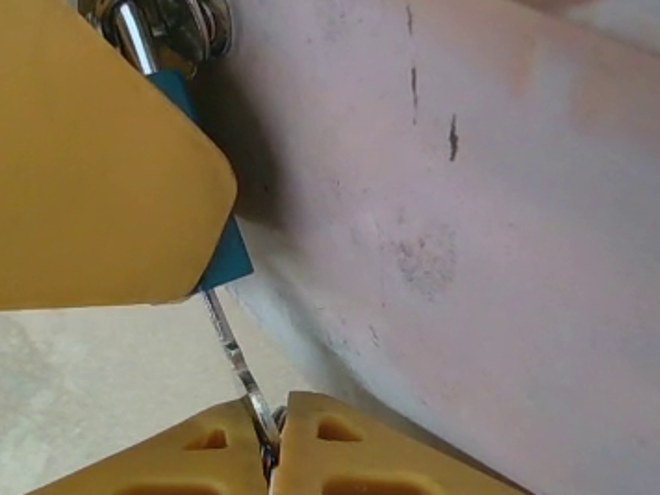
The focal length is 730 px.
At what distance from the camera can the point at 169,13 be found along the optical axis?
3.22 inches

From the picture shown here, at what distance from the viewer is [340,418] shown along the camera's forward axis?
0.285 feet

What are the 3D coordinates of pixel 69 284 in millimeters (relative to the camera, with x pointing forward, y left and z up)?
(70, 26, -4)

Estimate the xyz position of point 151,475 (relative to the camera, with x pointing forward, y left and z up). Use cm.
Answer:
(7.4, 1.8, -2.3)

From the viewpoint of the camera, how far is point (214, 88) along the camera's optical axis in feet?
0.287

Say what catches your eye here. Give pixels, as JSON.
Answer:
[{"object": "key", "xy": [234, 342]}]

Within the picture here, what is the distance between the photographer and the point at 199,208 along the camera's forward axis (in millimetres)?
80

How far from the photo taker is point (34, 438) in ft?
0.768

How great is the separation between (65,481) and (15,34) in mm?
44

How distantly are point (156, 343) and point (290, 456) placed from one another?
0.538ft

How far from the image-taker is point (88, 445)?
22.6 centimetres

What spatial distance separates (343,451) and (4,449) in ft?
0.641

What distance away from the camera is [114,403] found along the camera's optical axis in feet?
0.753

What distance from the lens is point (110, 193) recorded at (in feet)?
0.227
